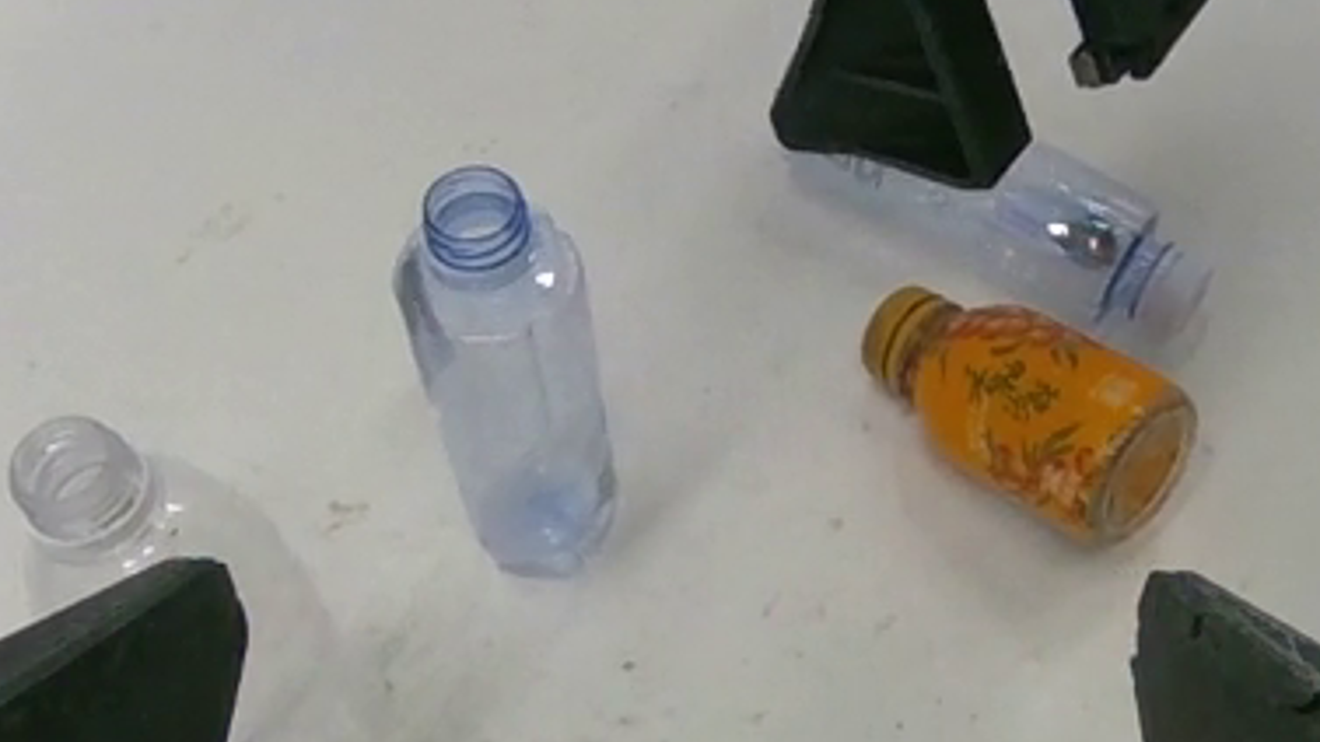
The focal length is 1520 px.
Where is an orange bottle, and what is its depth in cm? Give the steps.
Pixel: (1066, 425)
Opposite edges: (877, 314), (1170, 486)
Apparent size = √((1170 − 877)² + (486 − 314)²) = 340 px
Real size ≈ 12.4 cm
Depth = focal length × real size / apparent size = 1520 × 12.4 / 340 = 55.4 cm
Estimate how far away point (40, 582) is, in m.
0.371
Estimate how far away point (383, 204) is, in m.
0.657
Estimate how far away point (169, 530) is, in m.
0.374
